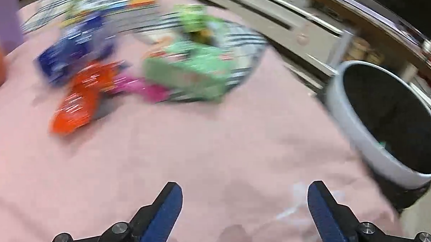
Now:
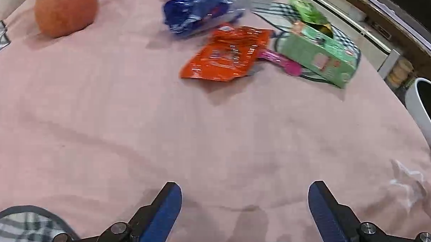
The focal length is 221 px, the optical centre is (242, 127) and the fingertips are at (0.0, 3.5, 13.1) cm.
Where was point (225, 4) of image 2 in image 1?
[83, 44]
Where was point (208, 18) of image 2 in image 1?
[73, 62]
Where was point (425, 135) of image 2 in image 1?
[349, 138]
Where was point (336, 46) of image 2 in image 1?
[209, 53]
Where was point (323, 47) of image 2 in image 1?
[185, 61]
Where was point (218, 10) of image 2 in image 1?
[82, 50]
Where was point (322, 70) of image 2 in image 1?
[188, 87]
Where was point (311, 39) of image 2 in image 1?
[174, 54]
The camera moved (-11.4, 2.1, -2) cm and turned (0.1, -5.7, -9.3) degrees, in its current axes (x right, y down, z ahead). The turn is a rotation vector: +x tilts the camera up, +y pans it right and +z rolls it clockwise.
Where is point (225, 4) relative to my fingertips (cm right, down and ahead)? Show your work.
In image 1: (83, 44)
Lens distortion: too large to triangulate
Depth ≈ 21.4 cm
Right of the camera ≈ -1.9 cm
Down from the camera ≈ -13.5 cm
From the fingertips = (right, down, depth) - fingertips = (-1.9, -13.5, 21.4) - (0.0, 3.5, 13.1) = (-1.9, -17.0, 8.3) cm
Between the fingers? no
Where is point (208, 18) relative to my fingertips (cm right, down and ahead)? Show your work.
In image 1: (73, 62)
Lens distortion: too large to triangulate
Depth ≈ 21.2 cm
Right of the camera ≈ -3.6 cm
Down from the camera ≈ -11.7 cm
From the fingertips = (right, down, depth) - fingertips = (-3.6, -11.7, 21.2) - (0.0, 3.5, 13.1) = (-3.6, -15.2, 8.1) cm
Between the fingers? no
